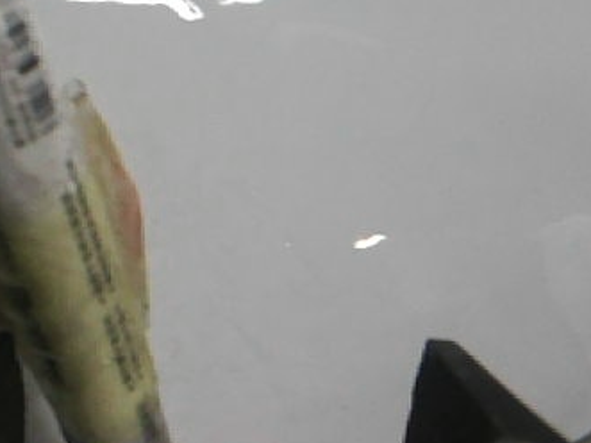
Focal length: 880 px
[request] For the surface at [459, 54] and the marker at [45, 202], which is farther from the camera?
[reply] the surface at [459, 54]
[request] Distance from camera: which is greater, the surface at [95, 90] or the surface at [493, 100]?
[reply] the surface at [493, 100]
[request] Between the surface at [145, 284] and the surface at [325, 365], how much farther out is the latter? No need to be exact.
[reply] 7 cm
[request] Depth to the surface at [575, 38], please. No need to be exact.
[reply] 25 cm
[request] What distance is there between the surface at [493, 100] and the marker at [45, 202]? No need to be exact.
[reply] 15 cm
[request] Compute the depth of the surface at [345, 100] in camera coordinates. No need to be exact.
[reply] 19 cm
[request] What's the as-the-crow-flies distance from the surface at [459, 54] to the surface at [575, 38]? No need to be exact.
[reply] 6 cm
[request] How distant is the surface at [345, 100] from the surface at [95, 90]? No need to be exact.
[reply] 6 cm
